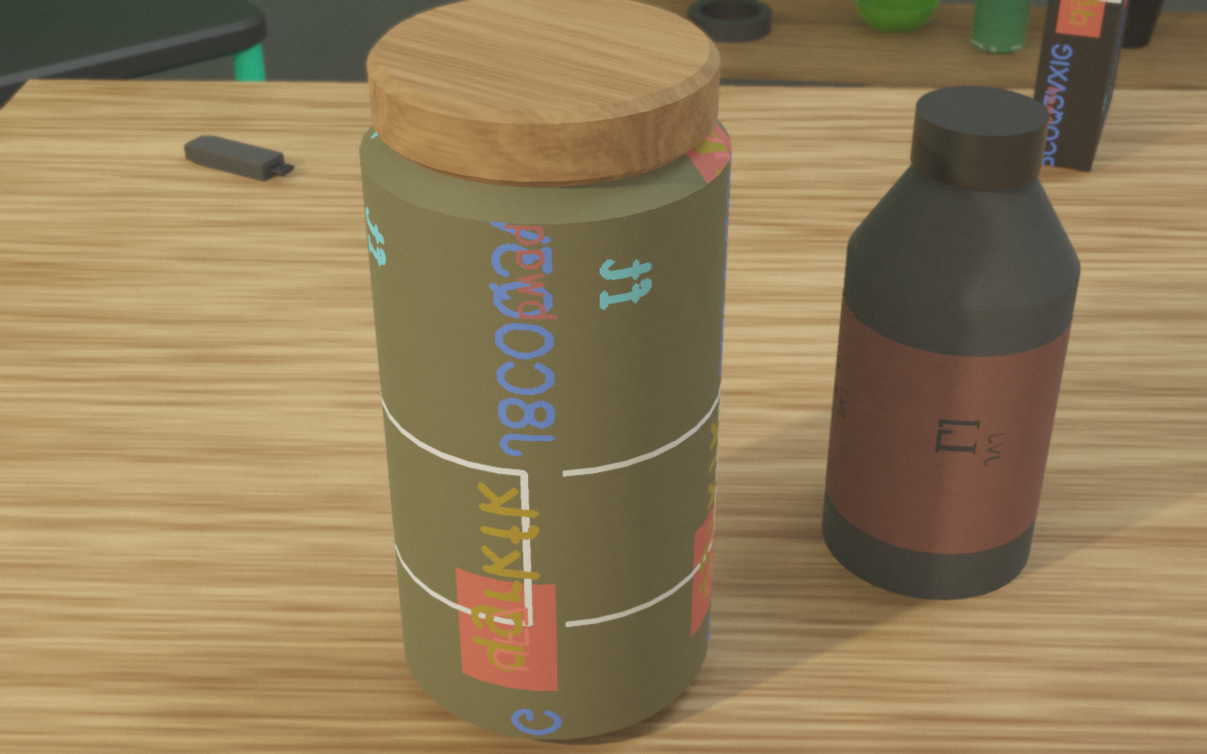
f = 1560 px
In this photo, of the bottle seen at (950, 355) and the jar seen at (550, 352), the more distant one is the bottle.
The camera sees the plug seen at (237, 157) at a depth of sixty-one centimetres.
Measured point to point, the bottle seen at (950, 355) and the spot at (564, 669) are eleven centimetres apart.
